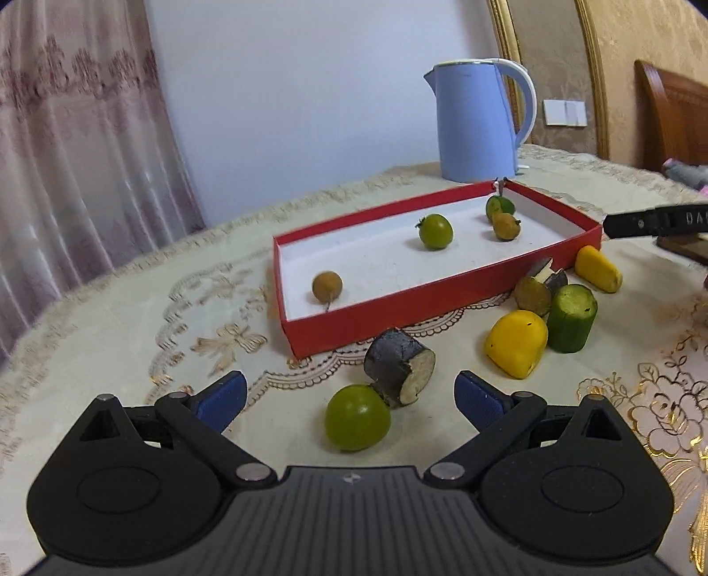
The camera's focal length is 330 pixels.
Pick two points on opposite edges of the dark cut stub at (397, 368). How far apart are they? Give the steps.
Actual size ≈ 4.0 cm
Edge pixels: (368, 348), (424, 386)
Size in the image = sqrt((424 - 368)^2 + (386 - 348)^2) = 68 px
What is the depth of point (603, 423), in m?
0.07
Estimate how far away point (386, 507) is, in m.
0.05
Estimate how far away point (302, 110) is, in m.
1.06
